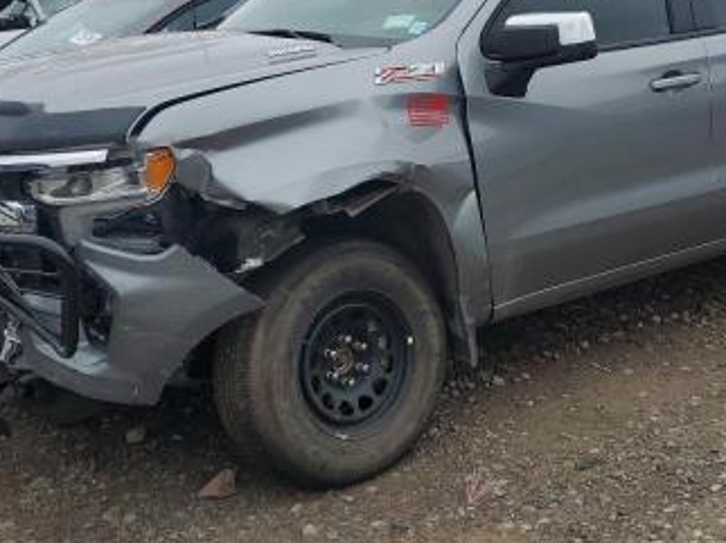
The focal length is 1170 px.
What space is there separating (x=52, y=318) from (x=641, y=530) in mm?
1851

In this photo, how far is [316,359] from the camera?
3.78 metres

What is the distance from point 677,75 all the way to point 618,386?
1.25m

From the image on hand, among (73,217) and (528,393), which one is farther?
(528,393)

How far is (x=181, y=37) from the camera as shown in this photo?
440cm

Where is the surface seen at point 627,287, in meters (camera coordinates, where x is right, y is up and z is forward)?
(1.31, -0.08, 5.74)

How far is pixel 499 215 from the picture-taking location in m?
4.03

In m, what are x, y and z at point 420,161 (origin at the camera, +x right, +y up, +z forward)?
(0.19, 0.36, 3.79)

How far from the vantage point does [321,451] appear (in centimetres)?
376

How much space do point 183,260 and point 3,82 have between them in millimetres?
989

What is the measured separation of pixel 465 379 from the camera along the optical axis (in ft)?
15.6

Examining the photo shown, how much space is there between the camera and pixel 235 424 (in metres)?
3.67

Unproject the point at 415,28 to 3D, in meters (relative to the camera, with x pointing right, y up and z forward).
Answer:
(0.18, 0.85, 4.05)

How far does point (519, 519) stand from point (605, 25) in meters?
1.90

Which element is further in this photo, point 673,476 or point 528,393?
point 528,393

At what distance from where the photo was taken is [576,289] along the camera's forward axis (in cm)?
439

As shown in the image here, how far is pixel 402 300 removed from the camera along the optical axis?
3.86 m

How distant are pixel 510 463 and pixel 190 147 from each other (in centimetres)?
156

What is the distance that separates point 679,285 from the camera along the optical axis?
5.74m

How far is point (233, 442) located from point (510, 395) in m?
1.24

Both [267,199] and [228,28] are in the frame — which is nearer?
[267,199]
